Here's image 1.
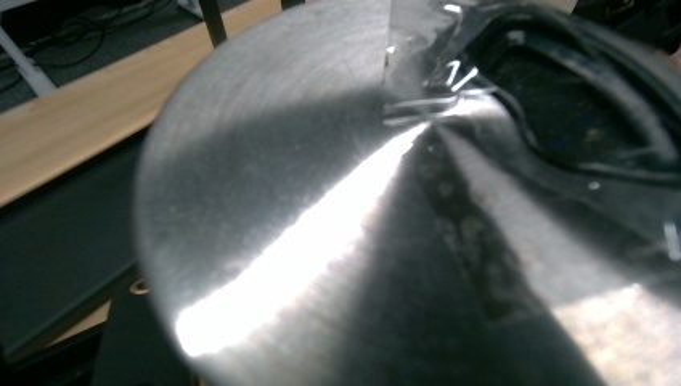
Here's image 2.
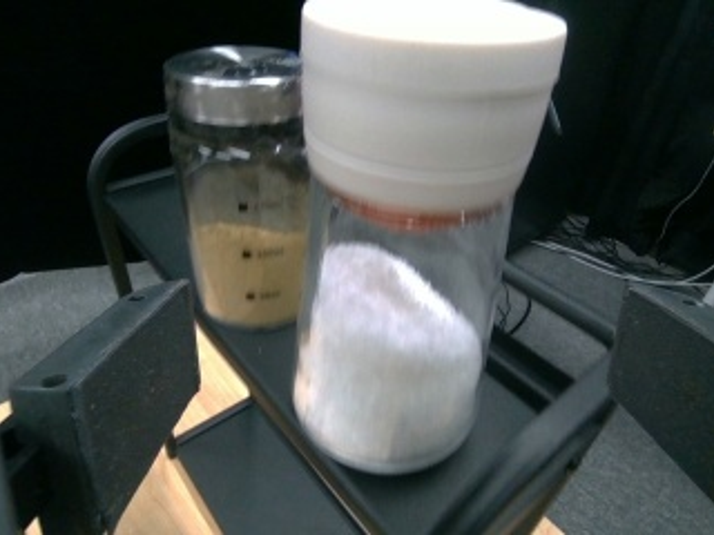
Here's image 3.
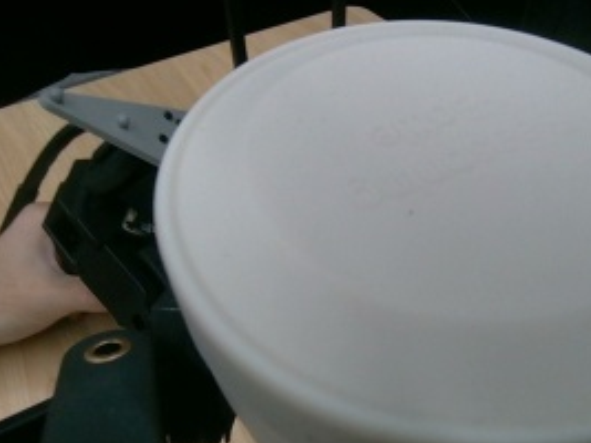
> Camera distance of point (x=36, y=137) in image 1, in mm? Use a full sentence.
The estimated depth of point (x=36, y=137) in image 1 from the camera is 281 millimeters.
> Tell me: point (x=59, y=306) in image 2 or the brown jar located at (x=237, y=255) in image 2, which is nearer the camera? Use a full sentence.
Weighing point (x=59, y=306) in image 2 against the brown jar located at (x=237, y=255) in image 2 for camera distance, the nearer is the brown jar located at (x=237, y=255) in image 2.
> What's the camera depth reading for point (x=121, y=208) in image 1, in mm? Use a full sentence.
The image puts point (x=121, y=208) in image 1 at a depth of 236 millimeters.
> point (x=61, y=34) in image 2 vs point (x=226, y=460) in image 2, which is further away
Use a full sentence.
Out of point (x=61, y=34) in image 2 and point (x=226, y=460) in image 2, the one further from the camera is point (x=61, y=34) in image 2.
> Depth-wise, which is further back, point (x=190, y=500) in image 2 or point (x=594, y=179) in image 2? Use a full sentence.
Of point (x=190, y=500) in image 2 and point (x=594, y=179) in image 2, the one sitting further away is point (x=594, y=179) in image 2.
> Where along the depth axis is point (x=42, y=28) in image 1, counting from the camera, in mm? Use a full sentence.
The estimated depth of point (x=42, y=28) in image 1 from the camera is 1431 millimeters.
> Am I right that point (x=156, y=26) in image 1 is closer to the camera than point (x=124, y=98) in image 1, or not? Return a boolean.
False
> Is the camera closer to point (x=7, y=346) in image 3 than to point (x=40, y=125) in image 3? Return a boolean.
True
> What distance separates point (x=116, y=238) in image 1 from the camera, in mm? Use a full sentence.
Relative to the camera, point (x=116, y=238) in image 1 sits at a depth of 221 millimeters.
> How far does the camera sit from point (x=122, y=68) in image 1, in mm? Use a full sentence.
Judging by eye, point (x=122, y=68) in image 1 is 340 millimeters from the camera.
